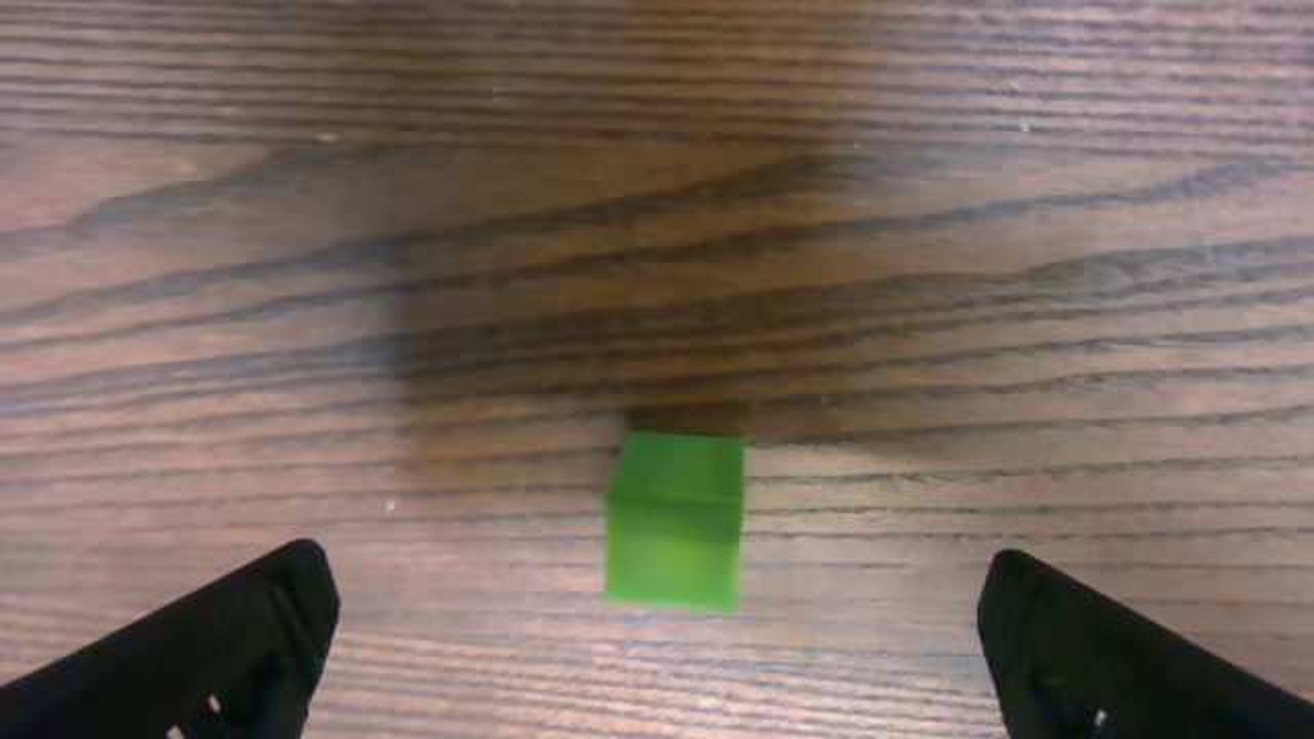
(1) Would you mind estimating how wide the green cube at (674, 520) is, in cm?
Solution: Approximately 2.5 centimetres.
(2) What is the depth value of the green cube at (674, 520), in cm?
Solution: About 12.3 centimetres.
